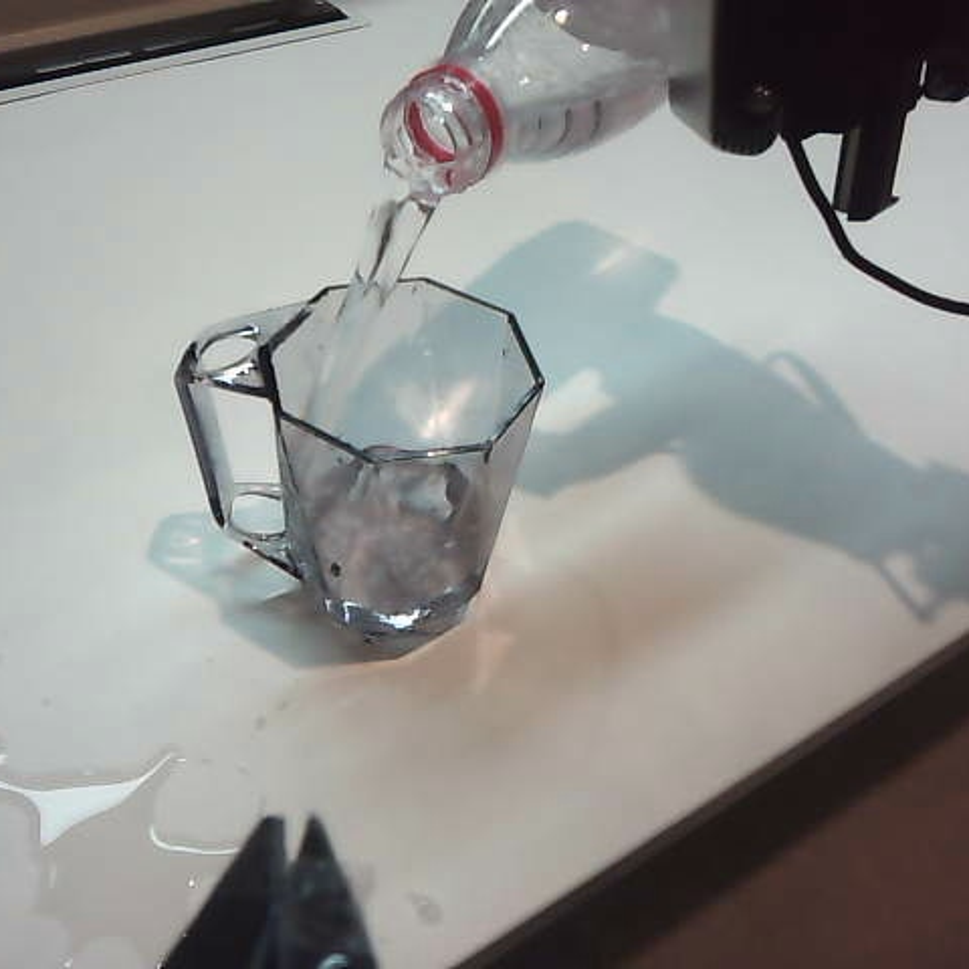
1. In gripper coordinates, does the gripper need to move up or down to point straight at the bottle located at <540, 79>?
Up.
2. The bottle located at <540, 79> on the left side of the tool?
No.
